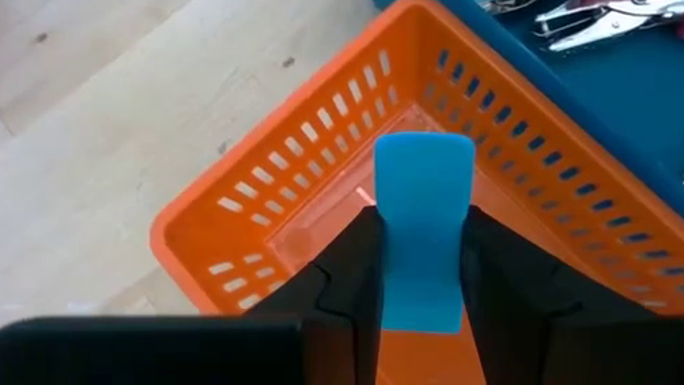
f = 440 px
**Question:** How much does the wrist need to advance for the fingertips to be even with the orange tray seen at (419, 78) in centimetres?
**Answer:** 7.3 cm.

**Question:** State the distance between the gripper fingertips and the light-blue eraser seen at (422, 159). (in centimetres)
**Answer:** 2.6 cm.

**Question:** So if I just push forward from here, do I pass within 1 cm of the orange tray seen at (419, 78)? Yes or no?
**Answer:** No.

